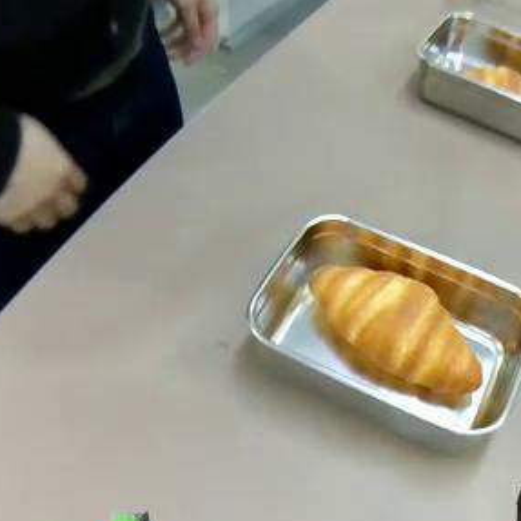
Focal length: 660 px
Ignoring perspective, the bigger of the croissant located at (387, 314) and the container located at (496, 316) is the container.
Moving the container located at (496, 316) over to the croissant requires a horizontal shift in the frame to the left.
